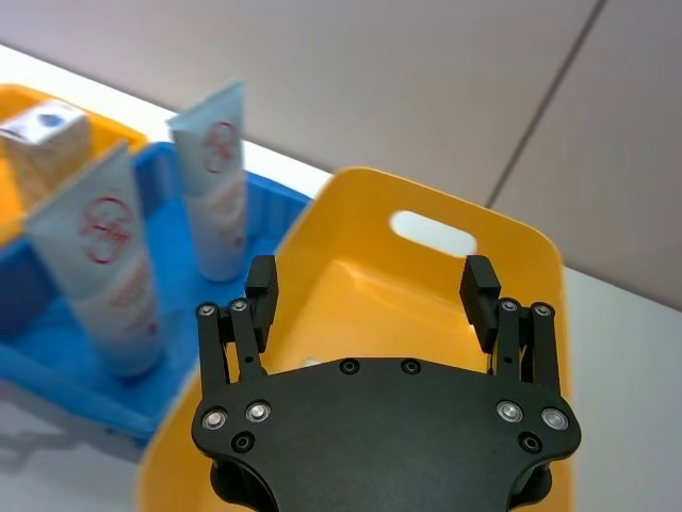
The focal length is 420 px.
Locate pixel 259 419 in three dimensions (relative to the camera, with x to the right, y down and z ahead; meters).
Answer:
(-0.022, 0.044, 0.111)

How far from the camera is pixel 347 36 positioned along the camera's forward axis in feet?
1.386

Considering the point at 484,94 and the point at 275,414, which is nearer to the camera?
the point at 275,414

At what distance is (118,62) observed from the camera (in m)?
0.565

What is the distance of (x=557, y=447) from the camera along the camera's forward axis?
103mm

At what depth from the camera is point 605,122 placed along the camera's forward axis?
1.303 feet

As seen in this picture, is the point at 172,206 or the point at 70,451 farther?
the point at 172,206

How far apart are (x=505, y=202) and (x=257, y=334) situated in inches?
16.31

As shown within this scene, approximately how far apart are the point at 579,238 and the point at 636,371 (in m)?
0.155

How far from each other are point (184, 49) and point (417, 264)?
1.267 feet

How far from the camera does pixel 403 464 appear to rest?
9.9 cm

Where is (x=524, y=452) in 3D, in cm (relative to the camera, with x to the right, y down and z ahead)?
(4.5, 4.9, 10.2)

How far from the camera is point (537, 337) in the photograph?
14.7 centimetres

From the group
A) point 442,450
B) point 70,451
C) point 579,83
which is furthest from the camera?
point 579,83

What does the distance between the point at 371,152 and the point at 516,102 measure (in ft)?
0.560

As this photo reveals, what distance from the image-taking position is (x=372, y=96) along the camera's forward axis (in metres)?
0.457

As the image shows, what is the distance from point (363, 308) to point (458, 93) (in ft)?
0.780

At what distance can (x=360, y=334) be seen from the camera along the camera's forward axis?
15.72 inches

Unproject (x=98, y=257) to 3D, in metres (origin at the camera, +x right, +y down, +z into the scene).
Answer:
(-0.142, 0.002, 0.241)

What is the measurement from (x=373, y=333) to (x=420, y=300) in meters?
0.065

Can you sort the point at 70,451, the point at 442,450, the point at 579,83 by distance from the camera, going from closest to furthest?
the point at 442,450, the point at 70,451, the point at 579,83

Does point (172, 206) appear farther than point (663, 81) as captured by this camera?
Yes

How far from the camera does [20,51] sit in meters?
0.614
